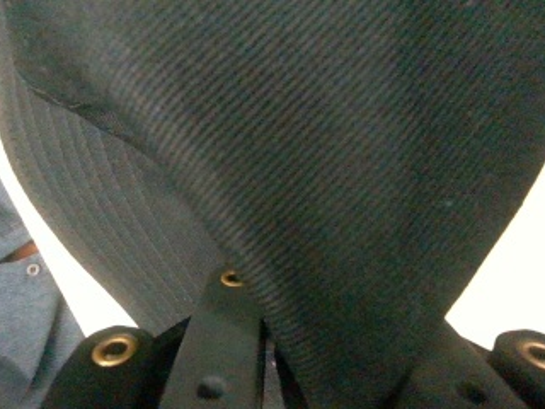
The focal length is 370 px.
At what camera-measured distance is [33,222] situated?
1.236 feet

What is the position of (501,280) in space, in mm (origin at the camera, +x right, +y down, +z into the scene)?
(234, 78, 392)

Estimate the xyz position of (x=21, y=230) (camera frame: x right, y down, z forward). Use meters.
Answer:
(-0.272, 0.029, 0.382)

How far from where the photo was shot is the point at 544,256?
395mm

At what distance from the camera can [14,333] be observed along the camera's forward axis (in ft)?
1.21

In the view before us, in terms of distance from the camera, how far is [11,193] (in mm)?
381

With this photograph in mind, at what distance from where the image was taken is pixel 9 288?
363mm

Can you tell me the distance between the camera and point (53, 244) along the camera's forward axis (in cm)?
37.5

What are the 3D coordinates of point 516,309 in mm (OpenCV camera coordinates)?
(249, 107, 392)

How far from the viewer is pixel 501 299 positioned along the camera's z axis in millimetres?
392

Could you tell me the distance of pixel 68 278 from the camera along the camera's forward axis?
1.217 feet

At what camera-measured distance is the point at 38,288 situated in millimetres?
376
